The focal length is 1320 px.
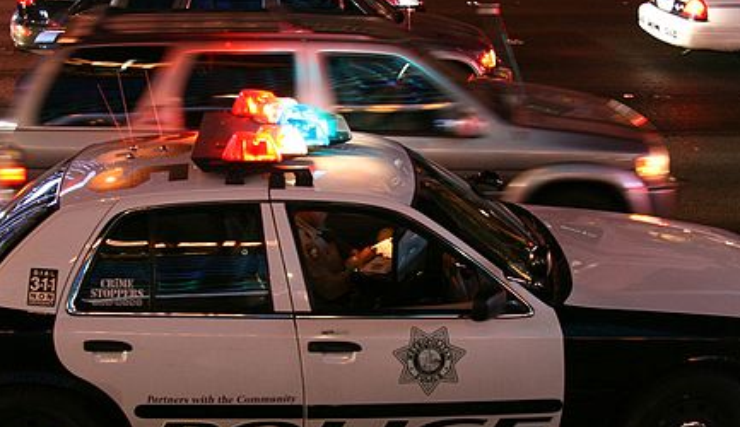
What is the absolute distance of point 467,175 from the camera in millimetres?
8495

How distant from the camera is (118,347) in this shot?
547 cm

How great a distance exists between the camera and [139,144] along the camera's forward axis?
21.6 feet

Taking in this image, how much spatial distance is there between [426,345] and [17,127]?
3732mm

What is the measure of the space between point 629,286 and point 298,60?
330 cm

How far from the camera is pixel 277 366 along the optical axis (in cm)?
552

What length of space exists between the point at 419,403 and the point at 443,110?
3.35 metres

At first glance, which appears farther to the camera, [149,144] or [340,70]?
[340,70]

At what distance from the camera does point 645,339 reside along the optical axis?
5709 millimetres

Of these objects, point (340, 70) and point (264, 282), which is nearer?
point (264, 282)

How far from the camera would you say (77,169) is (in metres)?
6.23

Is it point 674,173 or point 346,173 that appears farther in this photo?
point 674,173

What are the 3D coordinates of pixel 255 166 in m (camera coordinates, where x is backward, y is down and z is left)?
(-5.85, -0.21, 0.51)

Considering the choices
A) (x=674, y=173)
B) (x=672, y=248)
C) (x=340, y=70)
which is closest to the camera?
(x=672, y=248)

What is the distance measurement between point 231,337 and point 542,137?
12.2 feet

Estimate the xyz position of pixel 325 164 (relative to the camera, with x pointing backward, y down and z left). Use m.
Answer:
(-6.07, -0.22, 0.20)

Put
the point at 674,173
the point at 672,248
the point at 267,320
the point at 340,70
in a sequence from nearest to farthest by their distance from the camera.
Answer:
the point at 267,320 < the point at 672,248 < the point at 340,70 < the point at 674,173

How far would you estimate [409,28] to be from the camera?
42.5ft

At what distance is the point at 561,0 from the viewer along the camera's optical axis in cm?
2188

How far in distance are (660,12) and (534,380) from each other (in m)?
12.4

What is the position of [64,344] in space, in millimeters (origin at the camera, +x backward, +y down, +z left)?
(-5469, 545, 1277)

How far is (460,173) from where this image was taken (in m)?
8.53

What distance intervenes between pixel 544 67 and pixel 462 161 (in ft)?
26.5
